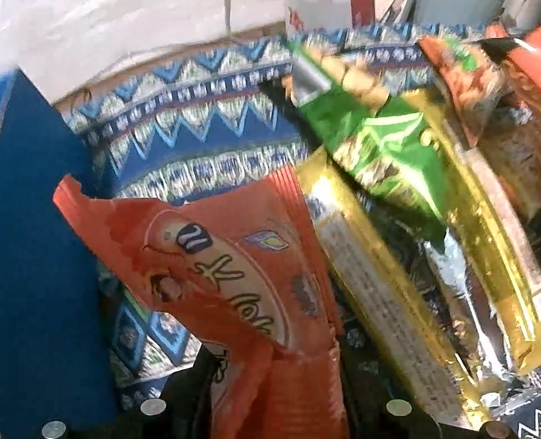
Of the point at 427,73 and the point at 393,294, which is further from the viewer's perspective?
the point at 427,73

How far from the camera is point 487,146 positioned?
0.21m

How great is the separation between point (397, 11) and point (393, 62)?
1.973ft

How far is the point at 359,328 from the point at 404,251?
0.194 ft

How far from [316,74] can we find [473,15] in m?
0.78

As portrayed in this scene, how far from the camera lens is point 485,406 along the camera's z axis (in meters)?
0.15

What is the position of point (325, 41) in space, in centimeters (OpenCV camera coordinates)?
(4.6, -15.7, 26.5)

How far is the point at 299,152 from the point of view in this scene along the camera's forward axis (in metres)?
0.24

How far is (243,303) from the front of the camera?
0.277ft

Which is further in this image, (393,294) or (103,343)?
(103,343)

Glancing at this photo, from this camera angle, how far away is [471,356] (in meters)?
0.16

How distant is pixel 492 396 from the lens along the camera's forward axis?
0.490 ft

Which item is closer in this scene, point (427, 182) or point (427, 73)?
point (427, 182)

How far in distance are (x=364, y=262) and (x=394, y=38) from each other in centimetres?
22.7

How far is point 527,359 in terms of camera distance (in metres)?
0.16

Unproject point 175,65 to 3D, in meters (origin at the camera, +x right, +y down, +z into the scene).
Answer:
(-0.080, -0.133, 0.262)

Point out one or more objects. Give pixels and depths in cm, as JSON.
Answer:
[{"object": "red snack pouch", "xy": [230, 269], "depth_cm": 8.3}, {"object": "green peanut bag", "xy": [380, 143], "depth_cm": 17.3}, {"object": "open blue cardboard box", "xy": [25, 236], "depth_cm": 13.9}, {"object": "patterned tablecloth", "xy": [187, 131], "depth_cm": 23.9}]

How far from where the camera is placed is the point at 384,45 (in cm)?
26.8
